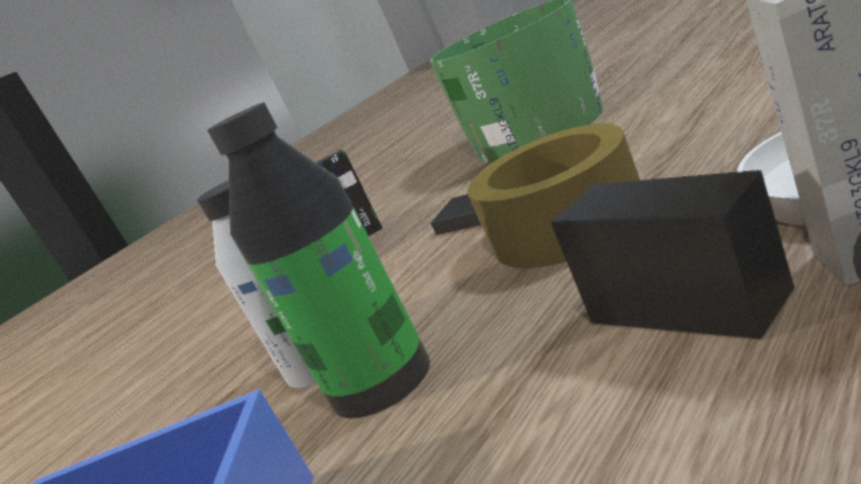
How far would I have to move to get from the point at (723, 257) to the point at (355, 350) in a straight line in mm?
Approx. 173 millimeters.
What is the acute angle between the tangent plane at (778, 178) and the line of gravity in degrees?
Approx. 90°.
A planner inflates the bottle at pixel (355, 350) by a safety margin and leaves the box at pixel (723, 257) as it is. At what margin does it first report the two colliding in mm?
Approx. 89 millimeters.
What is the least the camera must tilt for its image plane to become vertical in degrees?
Approx. 19°.
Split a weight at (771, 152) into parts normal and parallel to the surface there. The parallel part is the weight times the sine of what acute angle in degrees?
Approx. 78°.
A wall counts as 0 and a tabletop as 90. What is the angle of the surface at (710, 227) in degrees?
Approx. 0°.
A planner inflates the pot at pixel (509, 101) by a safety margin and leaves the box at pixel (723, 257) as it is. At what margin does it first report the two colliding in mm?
Approx. 286 millimeters.
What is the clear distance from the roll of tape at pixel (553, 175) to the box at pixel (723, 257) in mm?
Approx. 52 millimeters.
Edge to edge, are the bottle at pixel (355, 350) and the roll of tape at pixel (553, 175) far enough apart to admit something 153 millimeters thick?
No.
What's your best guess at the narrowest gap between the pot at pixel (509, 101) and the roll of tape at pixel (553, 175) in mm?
Approx. 132 millimeters.
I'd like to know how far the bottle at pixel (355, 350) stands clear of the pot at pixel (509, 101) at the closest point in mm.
Approx. 287 millimeters.
